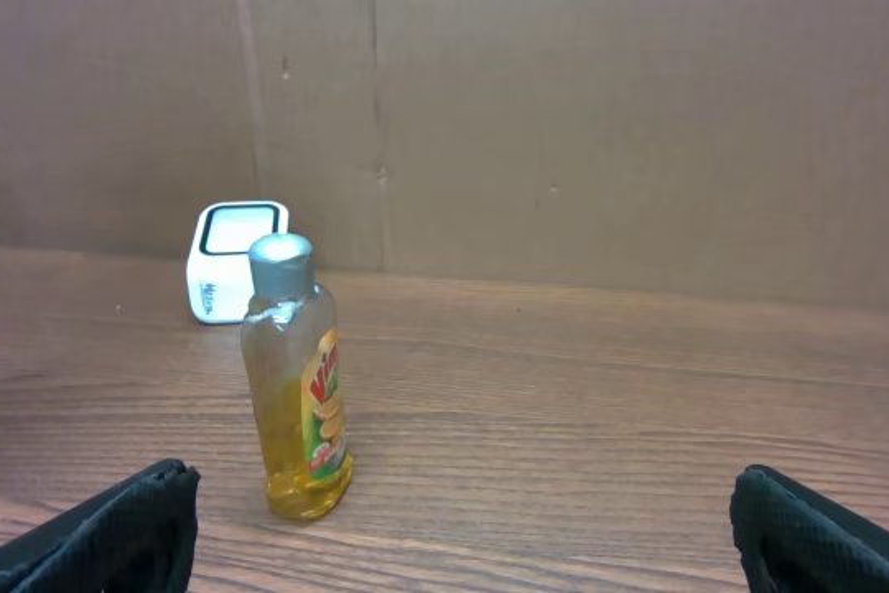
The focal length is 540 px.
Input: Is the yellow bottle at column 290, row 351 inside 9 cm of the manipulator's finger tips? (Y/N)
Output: N.
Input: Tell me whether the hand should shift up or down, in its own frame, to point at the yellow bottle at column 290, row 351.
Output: Down.
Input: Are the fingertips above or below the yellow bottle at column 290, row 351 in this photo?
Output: Below.
